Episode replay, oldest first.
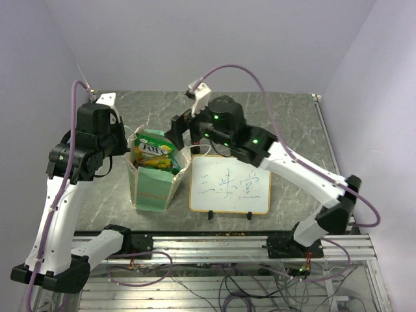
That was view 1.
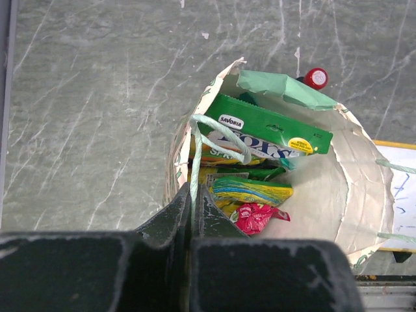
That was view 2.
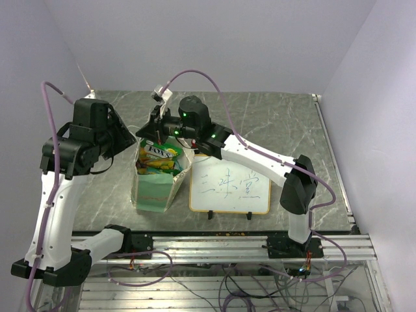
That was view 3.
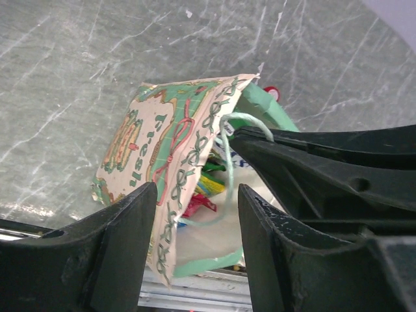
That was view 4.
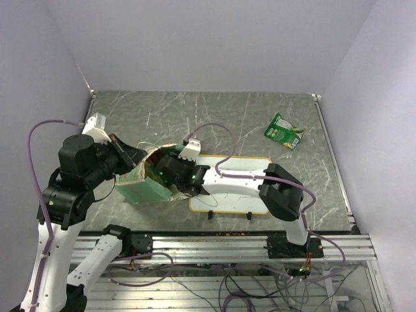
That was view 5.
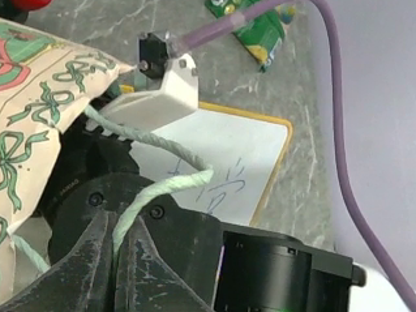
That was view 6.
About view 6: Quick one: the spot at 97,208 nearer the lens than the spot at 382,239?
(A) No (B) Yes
B
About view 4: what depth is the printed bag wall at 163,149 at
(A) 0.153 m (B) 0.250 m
B
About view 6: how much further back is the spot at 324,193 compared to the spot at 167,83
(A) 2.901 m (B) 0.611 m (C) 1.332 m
B
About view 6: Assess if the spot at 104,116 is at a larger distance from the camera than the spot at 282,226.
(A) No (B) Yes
A
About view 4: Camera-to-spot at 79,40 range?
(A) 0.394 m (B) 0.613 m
A
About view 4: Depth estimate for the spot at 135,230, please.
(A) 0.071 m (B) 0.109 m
B
